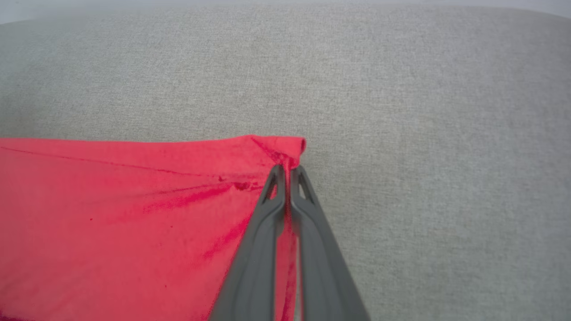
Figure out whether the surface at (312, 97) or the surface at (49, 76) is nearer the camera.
The surface at (312, 97)

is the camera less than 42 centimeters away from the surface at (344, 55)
Yes

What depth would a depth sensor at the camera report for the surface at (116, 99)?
23.1 centimeters

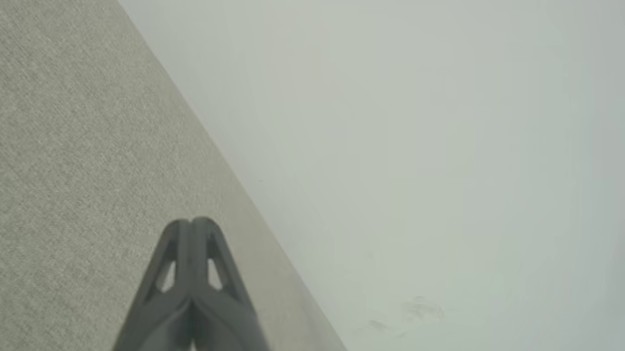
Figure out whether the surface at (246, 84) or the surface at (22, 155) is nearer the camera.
The surface at (22, 155)

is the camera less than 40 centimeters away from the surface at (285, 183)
No

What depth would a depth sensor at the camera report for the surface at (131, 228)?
25.9 centimeters

